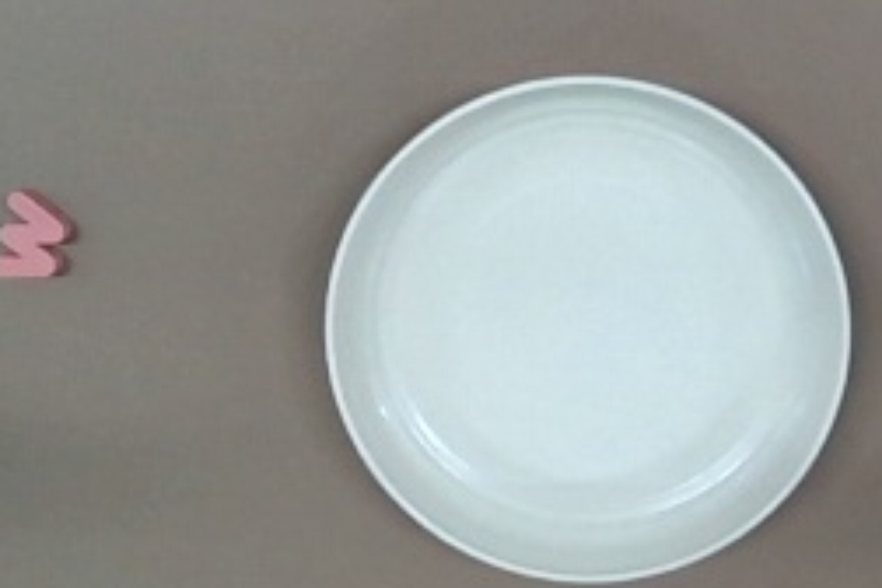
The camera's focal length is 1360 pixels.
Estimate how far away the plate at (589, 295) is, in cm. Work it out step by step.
Real span: about 19.8 cm
Edges: (327, 329), (848, 329)
Apparent span = 848 - 327 = 521 px
Distance = focal length * real span / apparent span = 1360 * 19.8 / 521 = 51.7 cm
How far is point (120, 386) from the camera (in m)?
0.544
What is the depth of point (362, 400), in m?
0.526
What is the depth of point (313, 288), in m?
0.534
